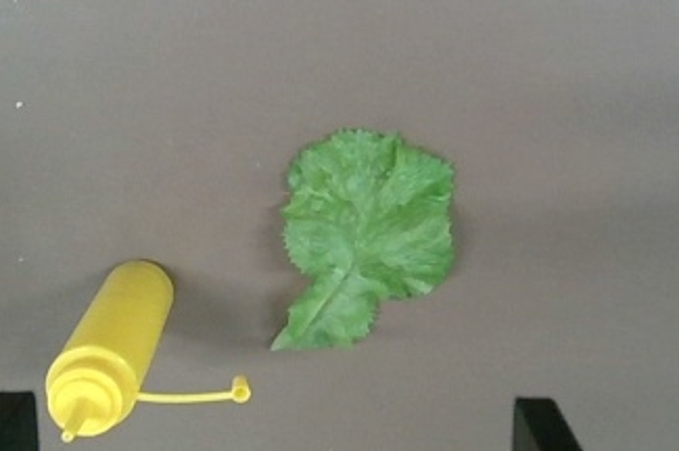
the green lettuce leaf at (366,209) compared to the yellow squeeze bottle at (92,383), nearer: the yellow squeeze bottle
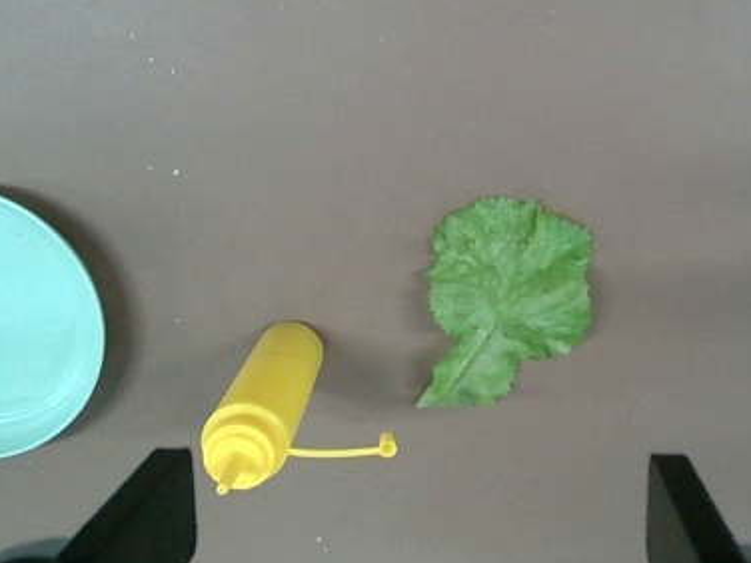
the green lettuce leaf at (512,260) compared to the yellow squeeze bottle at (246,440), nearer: the yellow squeeze bottle
